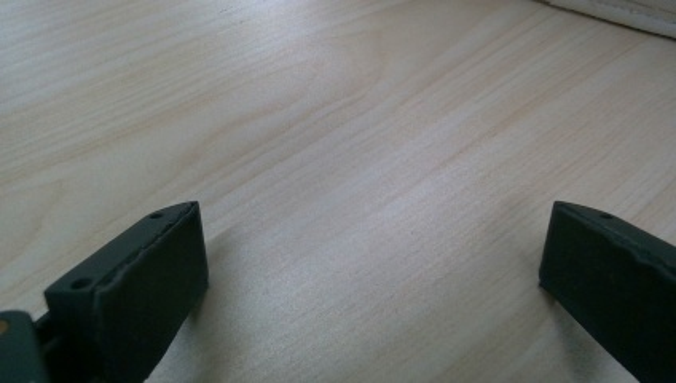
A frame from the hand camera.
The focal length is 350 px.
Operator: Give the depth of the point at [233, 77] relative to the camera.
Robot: ~13.7 centimeters
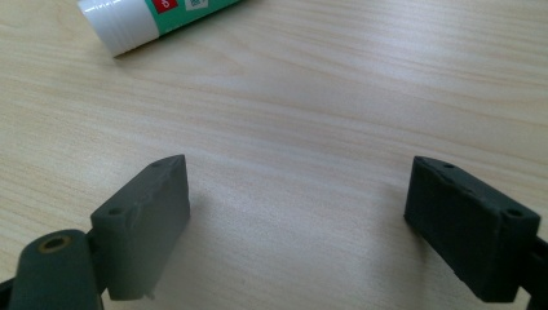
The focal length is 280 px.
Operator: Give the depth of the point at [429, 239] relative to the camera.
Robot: ~8.1 centimeters
